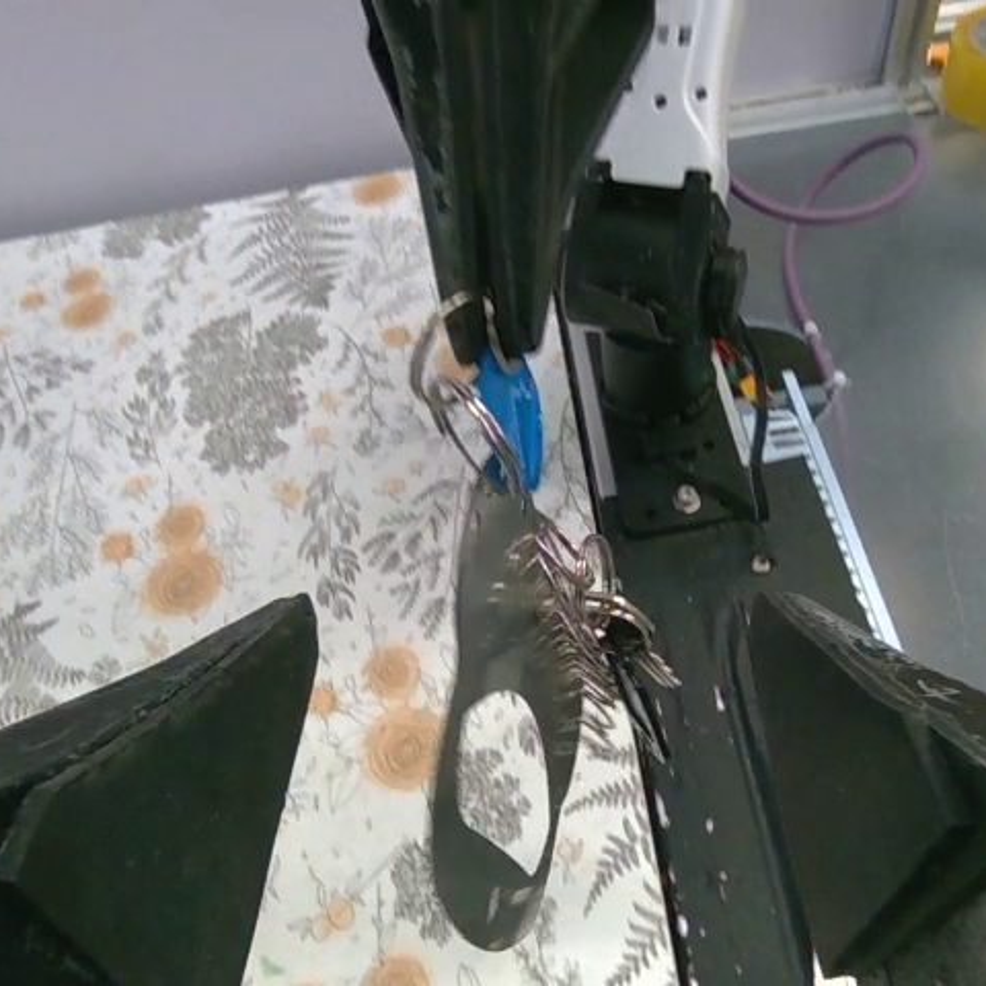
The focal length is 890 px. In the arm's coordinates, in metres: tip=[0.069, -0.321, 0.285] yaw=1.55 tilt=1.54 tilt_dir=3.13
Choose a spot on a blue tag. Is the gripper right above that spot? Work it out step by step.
Blue tag: at (508, 389)
Spot straight below the gripper: (619, 955)
Error right in the picture ≈ 0.002 m
Error up in the picture ≈ 0.023 m
Picture right, in the arm's axes = (cos(yaw), sin(yaw)) = (cos(1.55), sin(1.55)) = (0.021, 1.000)
Picture up, in the arm's axes = (-sin(yaw), cos(yaw)) = (-1.000, 0.021)
Move = error right × picture right + error up × picture up = 0.002 × (0.021, 1.000) + 0.023 × (-1.000, 0.021) = (-0.023, 0.002) m
Goal = tip + move = (0.069, -0.321) + (-0.023, 0.002) = (0.046, -0.319) m
Length of the move = √((-0.023)² + 0.002²) = 0.023 m
Lined up (within 0.02 m)? 0.023 ≥ 0.02, so no
